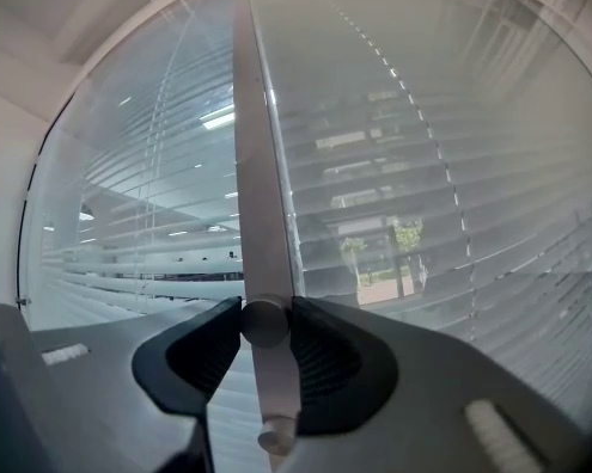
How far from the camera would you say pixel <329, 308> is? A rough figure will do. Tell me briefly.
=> That's 3 inches.
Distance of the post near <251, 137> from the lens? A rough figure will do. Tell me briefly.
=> Approximately 4 inches.
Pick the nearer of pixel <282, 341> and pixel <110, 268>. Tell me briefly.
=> Pixel <282, 341> is nearer.
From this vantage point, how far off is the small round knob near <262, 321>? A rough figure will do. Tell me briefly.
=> About 4 inches.
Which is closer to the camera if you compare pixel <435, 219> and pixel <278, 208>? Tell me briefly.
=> Pixel <278, 208> is closer.
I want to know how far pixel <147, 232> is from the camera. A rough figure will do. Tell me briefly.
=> 7 inches, roughly.
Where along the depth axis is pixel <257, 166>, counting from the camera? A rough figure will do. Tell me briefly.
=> Pixel <257, 166> sits about 4 inches away.
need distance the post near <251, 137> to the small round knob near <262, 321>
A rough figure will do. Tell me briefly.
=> The distance is about 5 inches.
